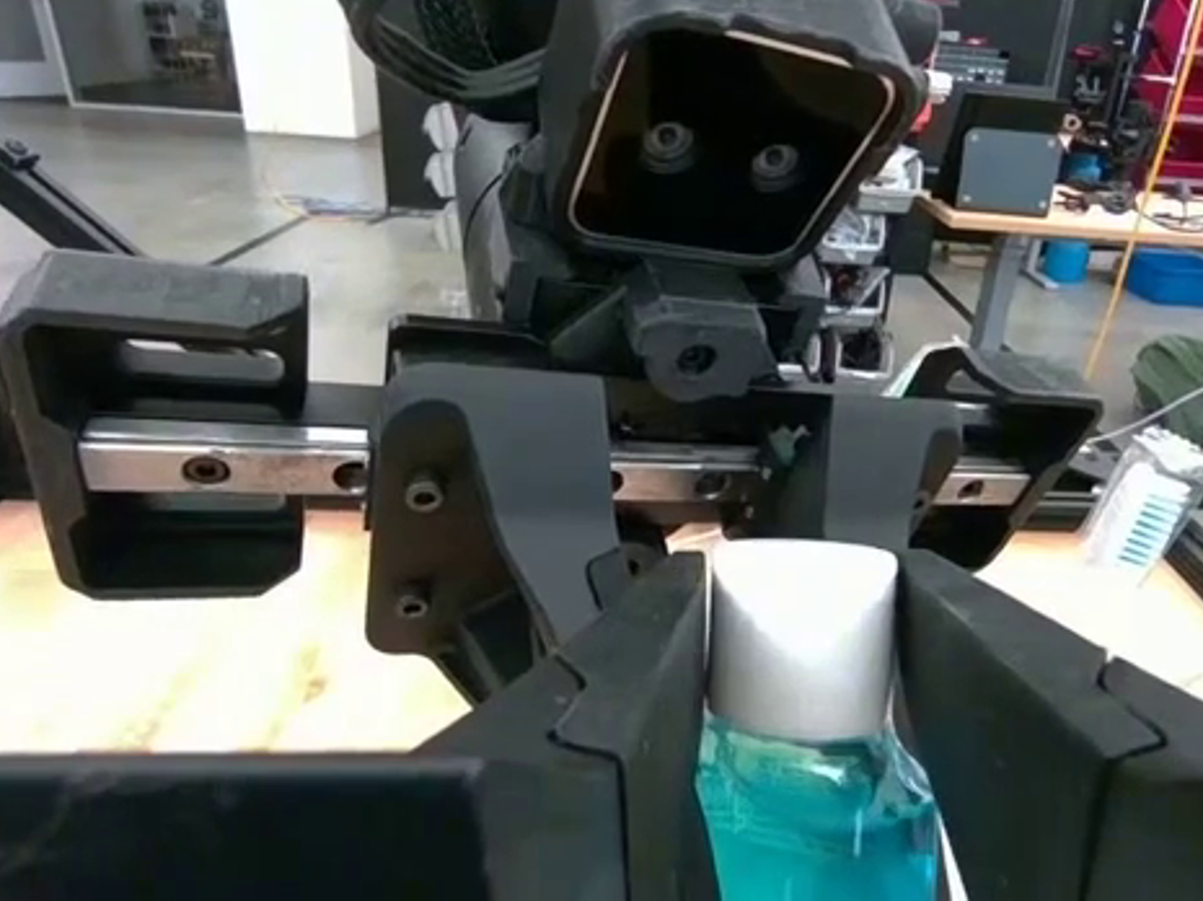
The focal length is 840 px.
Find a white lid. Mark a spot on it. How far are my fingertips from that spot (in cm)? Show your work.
Where the fingertips would meet: pixel (799, 581), depth ~ 10.9 cm
White lid: pixel (803, 594), depth ~ 9.6 cm
Forward = object depth - fingertip depth = 9.6 - 10.9 = -1.3 cm
Right of the fingertips ~ -0.1 cm
Down from the fingertips ~ -0.1 cm
Straight-line distance = sqrt(forward**2 + right**2 + down**2) = sqrt((-1.3)**2 + (-0.1)**2 + (-0.1)**2) = 1.3 cm
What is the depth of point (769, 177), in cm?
13.7
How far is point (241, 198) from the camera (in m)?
4.27
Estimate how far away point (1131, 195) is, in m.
2.33
